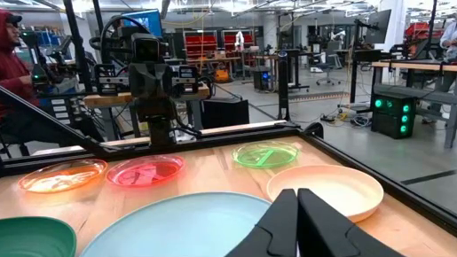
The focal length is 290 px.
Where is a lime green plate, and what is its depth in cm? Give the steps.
Position in the image: (269, 154)
Opposite edges: (232, 154), (296, 154)
Size in the image = 296 - 232 = 64 px
True size ≈ 15.4 cm
Distance = focal length * true size / size in the image = 290 * 15.4 / 64 = 69.8 cm
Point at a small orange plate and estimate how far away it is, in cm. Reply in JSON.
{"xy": [64, 176], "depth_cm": 60.1}
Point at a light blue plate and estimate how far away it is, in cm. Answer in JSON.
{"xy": [190, 227], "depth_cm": 40.2}
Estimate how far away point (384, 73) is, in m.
3.910
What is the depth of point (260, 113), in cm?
403.3
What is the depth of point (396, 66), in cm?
323.9
